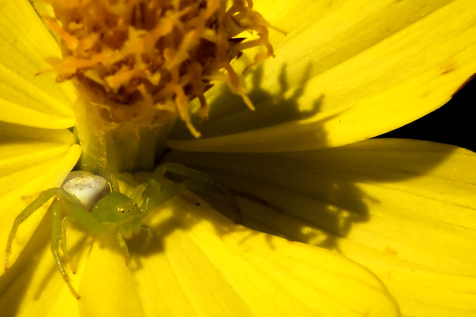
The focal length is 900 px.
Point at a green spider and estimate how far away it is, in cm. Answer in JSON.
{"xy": [111, 208], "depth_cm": 4.5}
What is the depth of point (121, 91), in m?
0.041
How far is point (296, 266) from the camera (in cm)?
4.2
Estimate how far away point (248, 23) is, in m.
0.044
